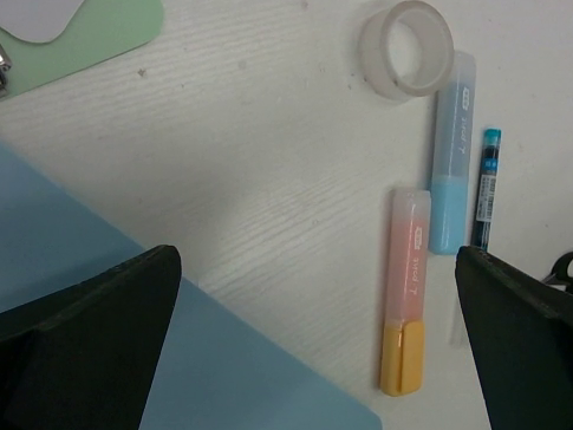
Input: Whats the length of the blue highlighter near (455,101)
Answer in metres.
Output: Best guess, 0.117m.
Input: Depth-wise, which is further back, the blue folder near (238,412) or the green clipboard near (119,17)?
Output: It's the blue folder.
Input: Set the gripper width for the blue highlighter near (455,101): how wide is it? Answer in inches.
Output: Something like 0.8in.
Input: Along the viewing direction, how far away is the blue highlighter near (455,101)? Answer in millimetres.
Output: Roughly 263mm from the viewpoint.
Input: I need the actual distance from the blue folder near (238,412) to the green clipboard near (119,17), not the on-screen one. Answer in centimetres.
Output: About 17.7cm, straight-line.
